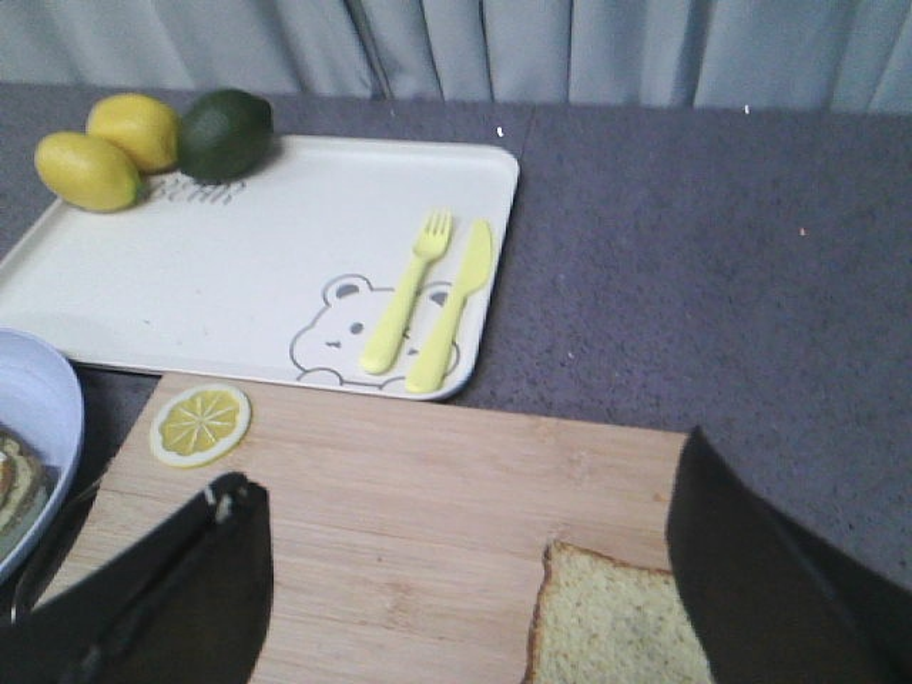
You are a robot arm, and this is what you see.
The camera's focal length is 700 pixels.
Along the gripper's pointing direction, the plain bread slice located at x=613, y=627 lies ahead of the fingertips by 6 in.
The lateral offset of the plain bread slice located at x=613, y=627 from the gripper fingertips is 3 in to the right.
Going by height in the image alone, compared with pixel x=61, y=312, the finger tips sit lower.
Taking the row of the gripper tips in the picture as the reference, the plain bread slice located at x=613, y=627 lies below it.
